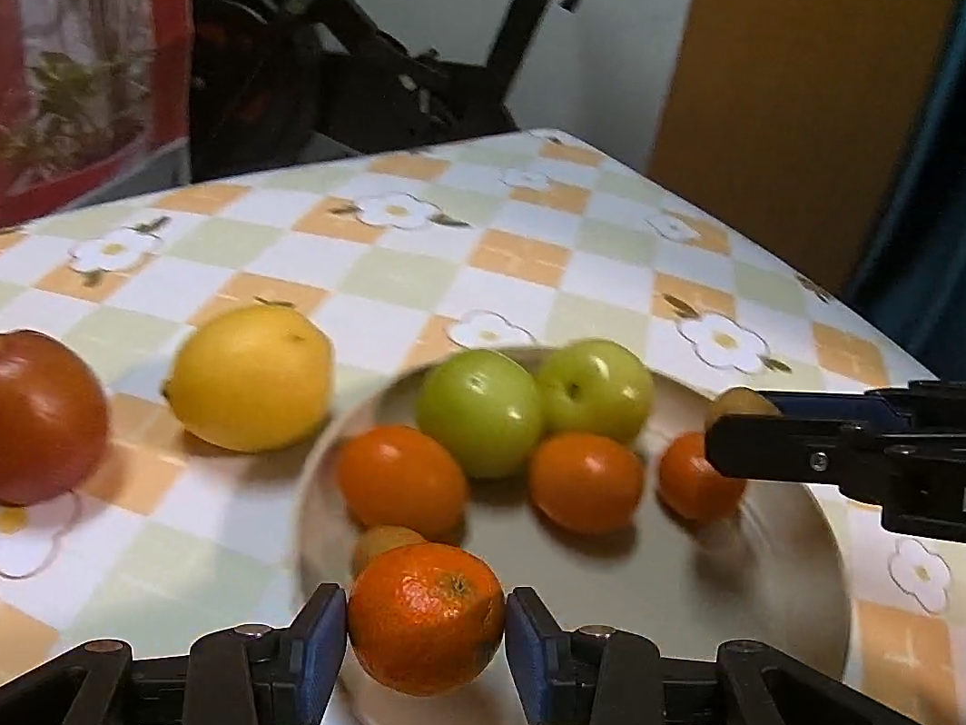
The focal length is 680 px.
Question: Compared with the mandarin at 426,617, does the yellow lemon have more room between it and the photo's top edge?
Answer: no

Question: Starting above the mandarin at 426,617, does the gripper need to move right in the image to reach the yellow lemon?
Answer: no

Question: Horizontally in the camera view, the space between the yellow lemon and the mandarin at 426,617 lies on which side of the mandarin at 426,617, left or right?
Answer: left

Question: In OpenGL-style texture coordinates with v = 0 at the bottom of the image, which has the greater v, the mandarin at 426,617 or the yellow lemon?
Answer: the yellow lemon

Question: Would the mandarin at 426,617 take up more of the picture if it were relocated to the yellow lemon's position?
Answer: no

Question: First claim: the mandarin at 426,617 is nearer the camera than the yellow lemon. Second claim: the yellow lemon is nearer the camera than the mandarin at 426,617. Which is false, the second claim or the first claim?
Answer: the second claim

